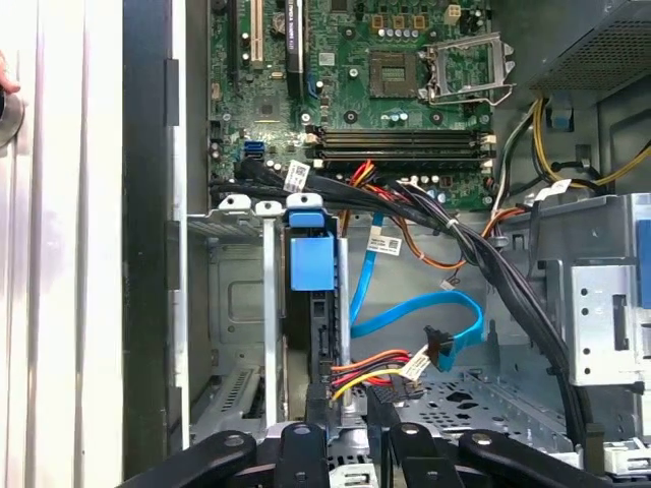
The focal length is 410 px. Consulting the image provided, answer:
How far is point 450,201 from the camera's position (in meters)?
0.348

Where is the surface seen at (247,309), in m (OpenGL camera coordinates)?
(-0.065, -0.053, -0.348)

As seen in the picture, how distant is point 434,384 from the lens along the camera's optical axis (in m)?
0.344

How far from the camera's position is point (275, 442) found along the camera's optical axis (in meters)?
0.108

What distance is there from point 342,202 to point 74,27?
0.976 feet

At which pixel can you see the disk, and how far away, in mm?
[310,266], 199 mm

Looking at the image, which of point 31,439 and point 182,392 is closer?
point 182,392

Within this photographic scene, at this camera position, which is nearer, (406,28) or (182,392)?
(182,392)

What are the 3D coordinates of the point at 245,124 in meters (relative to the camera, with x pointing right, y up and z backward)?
(-0.065, 0.104, -0.339)

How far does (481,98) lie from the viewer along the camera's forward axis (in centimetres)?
33.6

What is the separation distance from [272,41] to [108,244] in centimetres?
22.5

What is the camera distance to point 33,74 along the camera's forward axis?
1.152 feet

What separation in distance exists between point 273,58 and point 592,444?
0.344 m

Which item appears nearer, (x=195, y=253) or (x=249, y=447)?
(x=249, y=447)

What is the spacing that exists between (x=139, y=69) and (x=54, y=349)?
27.7 centimetres

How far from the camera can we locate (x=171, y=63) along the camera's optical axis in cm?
18.6

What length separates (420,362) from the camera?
199mm

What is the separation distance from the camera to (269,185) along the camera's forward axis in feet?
0.931
